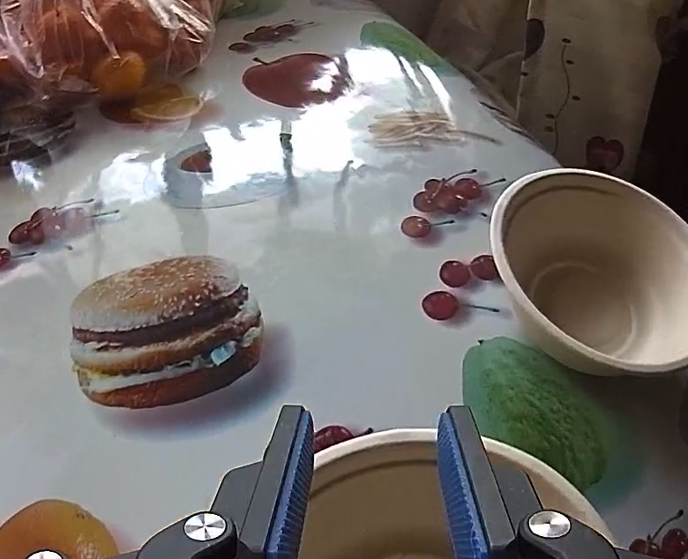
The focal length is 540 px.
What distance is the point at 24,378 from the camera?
220 mm

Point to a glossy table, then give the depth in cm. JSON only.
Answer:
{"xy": [286, 186], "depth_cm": 32.7}

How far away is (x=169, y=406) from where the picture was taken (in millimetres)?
225

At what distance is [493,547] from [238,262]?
230 millimetres

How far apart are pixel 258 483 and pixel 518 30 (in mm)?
720

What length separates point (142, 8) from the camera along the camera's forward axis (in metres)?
0.348

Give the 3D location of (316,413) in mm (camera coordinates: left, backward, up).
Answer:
(12, -233, -58)

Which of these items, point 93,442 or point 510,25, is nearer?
point 93,442

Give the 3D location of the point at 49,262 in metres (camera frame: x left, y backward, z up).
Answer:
(0.161, -0.266, 0.010)

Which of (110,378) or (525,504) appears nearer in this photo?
(525,504)

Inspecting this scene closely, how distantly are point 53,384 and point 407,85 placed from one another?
33.5 cm

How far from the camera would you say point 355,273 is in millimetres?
289

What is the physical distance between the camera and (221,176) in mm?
326

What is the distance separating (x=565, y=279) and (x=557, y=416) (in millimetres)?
85

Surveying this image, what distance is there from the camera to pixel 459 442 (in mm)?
105

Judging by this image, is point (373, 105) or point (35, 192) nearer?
point (35, 192)

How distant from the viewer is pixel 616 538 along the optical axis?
204 millimetres

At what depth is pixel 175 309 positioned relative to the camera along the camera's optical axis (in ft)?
0.847
